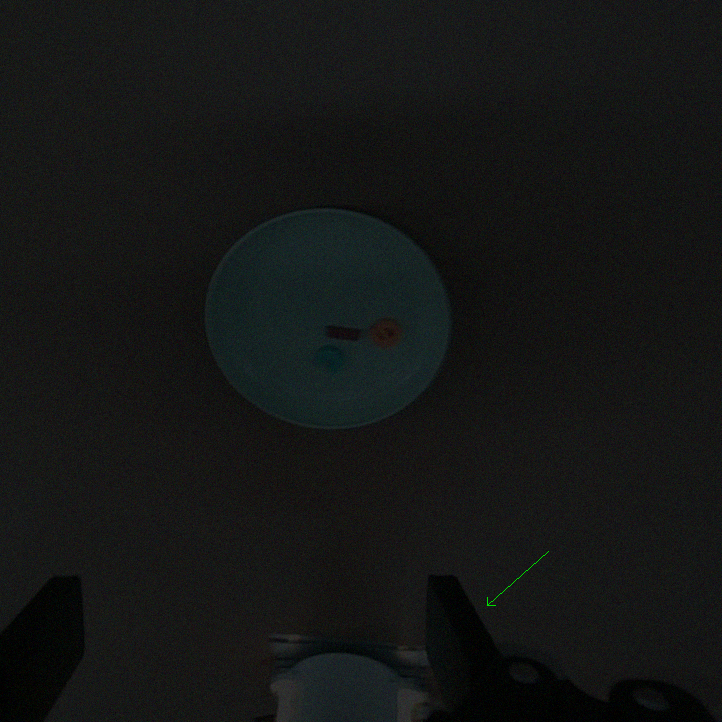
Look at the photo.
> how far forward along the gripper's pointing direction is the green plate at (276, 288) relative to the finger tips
Close to 0.33 meters.
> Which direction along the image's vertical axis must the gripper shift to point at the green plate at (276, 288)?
Up.
